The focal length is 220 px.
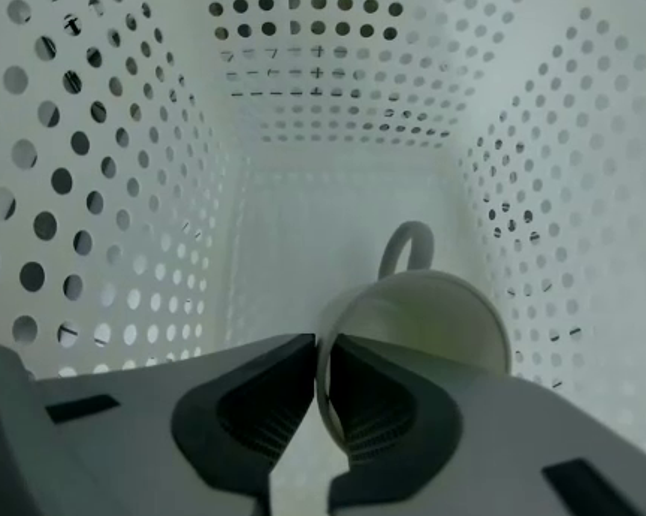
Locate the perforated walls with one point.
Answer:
(88, 114)

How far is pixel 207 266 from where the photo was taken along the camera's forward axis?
201 millimetres

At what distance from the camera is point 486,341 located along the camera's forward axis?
11.7 centimetres

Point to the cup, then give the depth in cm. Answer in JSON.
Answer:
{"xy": [425, 316], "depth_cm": 13.0}

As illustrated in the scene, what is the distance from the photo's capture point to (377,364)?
8.0 cm

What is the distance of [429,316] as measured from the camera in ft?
0.424

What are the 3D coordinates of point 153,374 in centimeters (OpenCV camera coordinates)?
(-5.4, 3.9, 6.1)

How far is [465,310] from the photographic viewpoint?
0.120 metres

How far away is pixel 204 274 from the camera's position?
197mm

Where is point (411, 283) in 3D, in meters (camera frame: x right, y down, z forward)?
(0.049, 0.015, 0.121)

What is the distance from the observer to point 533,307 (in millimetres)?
154

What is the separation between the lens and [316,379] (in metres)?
0.109
